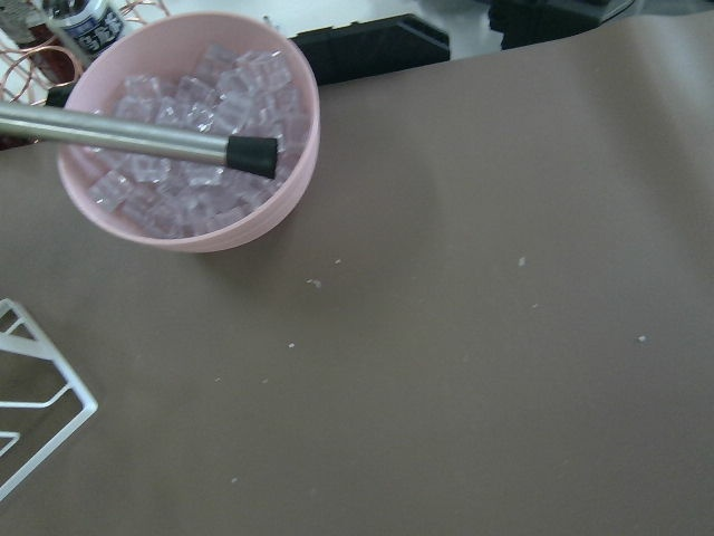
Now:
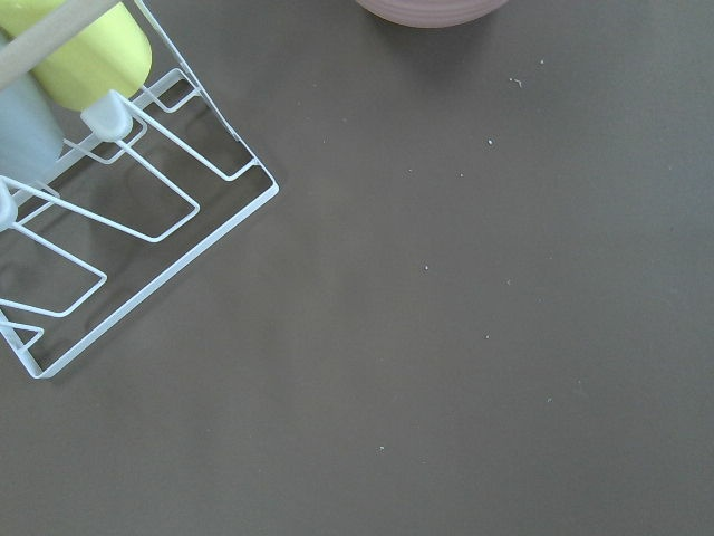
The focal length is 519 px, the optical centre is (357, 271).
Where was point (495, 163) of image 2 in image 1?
[295, 367]
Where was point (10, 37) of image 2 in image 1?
out of view
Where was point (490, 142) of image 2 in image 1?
[291, 345]
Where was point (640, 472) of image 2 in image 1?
out of view
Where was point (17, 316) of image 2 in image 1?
out of view
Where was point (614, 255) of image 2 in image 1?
[409, 455]
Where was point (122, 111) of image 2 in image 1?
out of view
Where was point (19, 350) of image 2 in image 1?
out of view
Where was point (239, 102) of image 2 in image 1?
[64, 324]
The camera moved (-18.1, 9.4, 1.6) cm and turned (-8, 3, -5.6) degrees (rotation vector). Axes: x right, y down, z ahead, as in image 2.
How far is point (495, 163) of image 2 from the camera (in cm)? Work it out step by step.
In image 1: (295, 367)
Lens distortion: small
Without the rotation = (295, 367) rotated by (8, -3, 5.6) degrees = (263, 286)
Disparity in x = 263 − 495 = -232 px
Pixels from centre = 263 − 357 = -94 px
Depth = (focal length × move right − pixels from centre × move ahead) ÷ disparity = (519 × (-18.1) − (-94) × 1.6) ÷ (-232) = (-9393.9 − (-150.4)) ÷ (-232) = -9243.5 ÷ (-232) = 39.8 cm
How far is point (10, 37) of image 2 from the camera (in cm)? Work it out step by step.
In image 1: out of view, so can't triangulate
Depth by eye ≈ 27.8 cm
